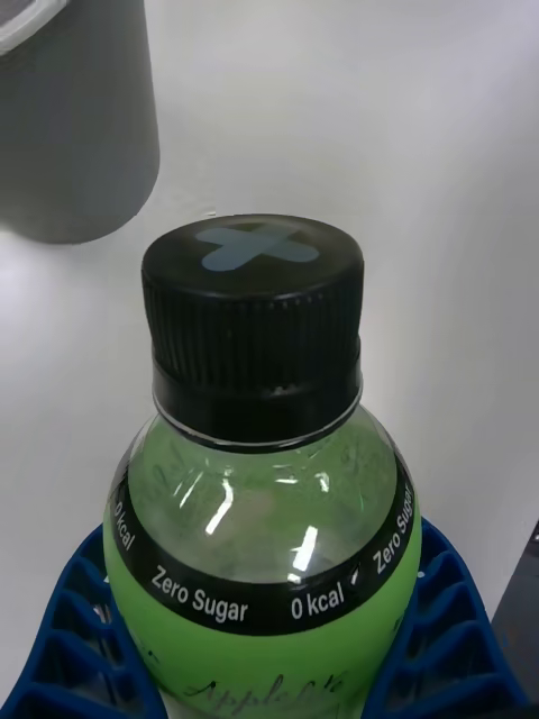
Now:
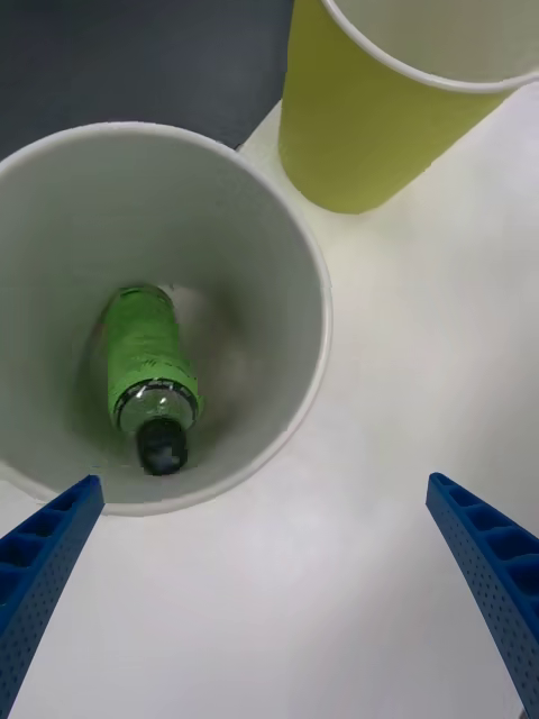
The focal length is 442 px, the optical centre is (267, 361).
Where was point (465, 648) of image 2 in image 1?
[461, 450]
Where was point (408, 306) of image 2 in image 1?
[354, 56]
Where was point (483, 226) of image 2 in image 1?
out of view
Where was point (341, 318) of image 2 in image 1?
[271, 78]
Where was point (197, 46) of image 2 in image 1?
out of view
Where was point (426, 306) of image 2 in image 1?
[377, 54]
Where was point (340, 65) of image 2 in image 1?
out of view
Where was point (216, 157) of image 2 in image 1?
out of view
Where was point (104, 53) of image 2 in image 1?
out of view
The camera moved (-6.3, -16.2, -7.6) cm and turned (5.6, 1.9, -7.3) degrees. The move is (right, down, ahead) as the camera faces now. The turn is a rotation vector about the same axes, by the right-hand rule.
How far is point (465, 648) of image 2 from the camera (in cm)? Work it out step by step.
In image 1: (461, 450)
Lens distortion: small
Without the rotation = (461, 450) rotated by (-5.6, -1.9, 7.3) degrees = (433, 518)
Disparity in y = 518 − 648 = -130 px
Pixels from centre = 518 − 361 = 157 px
Depth = (focal length × move down − pixels from centre × move ahead) ÷ disparity = (442 × (-16.2) − 157 × (-7.6)) ÷ (-130) = (-7160.4 − (-1193.2)) ÷ (-130) = -5967.2 ÷ (-130) = 45.9 cm
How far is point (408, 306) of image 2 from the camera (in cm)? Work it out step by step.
In image 1: (354, 56)
Lens distortion: small
Without the rotation = (354, 56) rotated by (-5.6, -1.9, 7.3) degrees = (367, 129)
Disparity in y = 129 − 306 = -177 px
Pixels from centre = 129 − 361 = -232 px
Depth = (focal length × move down − pixels from centre × move ahead) ÷ disparity = (442 × (-16.2) − (-232) × (-7.6)) ÷ (-177) = (-7160.4 − 1763.2) ÷ (-177) = -8923.6 ÷ (-177) = 50.4 cm
